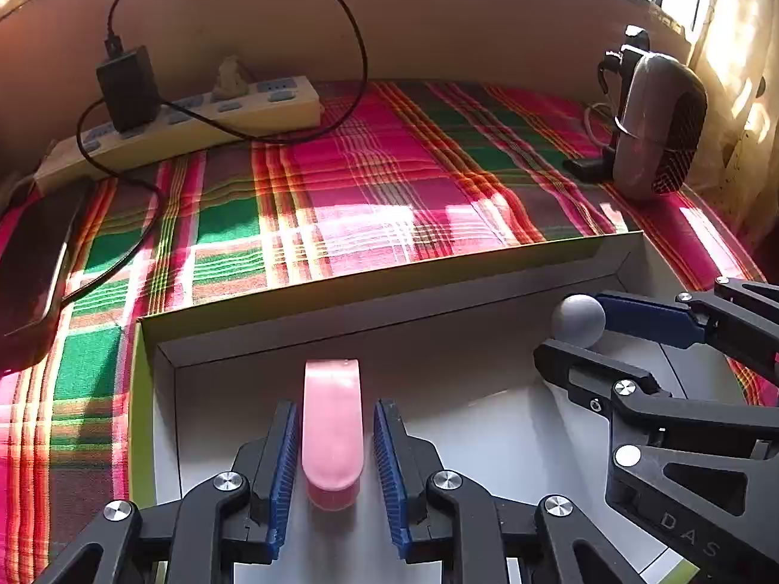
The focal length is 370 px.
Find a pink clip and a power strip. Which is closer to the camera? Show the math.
Pink clip: pixel (332, 434), depth: about 10.2 cm
Power strip: pixel (276, 105), depth: about 24.7 cm
Depths: 10.2 < 24.7
Answer: pink clip
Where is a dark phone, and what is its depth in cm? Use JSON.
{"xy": [17, 321], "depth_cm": 14.3}
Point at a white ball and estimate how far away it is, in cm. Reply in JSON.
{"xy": [578, 321], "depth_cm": 12.7}
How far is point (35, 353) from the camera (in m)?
0.15
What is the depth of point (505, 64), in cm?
34.3
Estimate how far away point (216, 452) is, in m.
0.12
